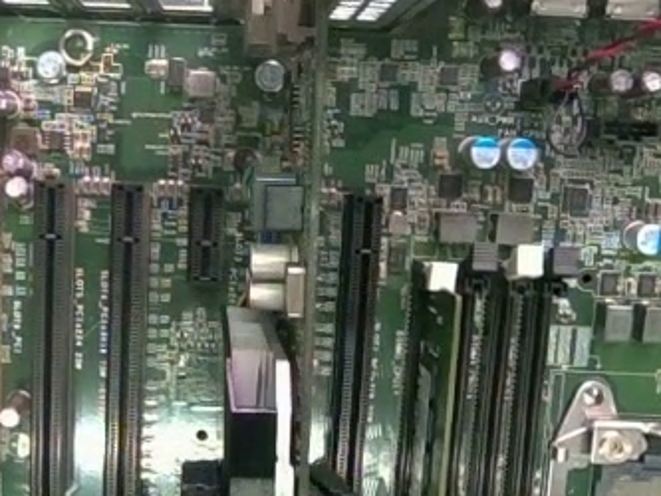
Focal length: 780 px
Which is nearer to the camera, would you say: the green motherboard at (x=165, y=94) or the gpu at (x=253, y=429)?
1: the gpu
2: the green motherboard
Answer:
1: the gpu
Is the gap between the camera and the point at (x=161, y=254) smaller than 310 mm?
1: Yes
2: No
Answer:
1: Yes
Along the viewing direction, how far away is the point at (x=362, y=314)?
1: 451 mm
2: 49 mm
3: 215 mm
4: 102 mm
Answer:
3: 215 mm
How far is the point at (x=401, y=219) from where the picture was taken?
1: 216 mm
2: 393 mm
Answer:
1: 216 mm
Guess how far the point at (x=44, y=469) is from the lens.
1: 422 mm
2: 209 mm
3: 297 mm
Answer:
2: 209 mm
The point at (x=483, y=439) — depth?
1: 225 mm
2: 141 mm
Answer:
1: 225 mm
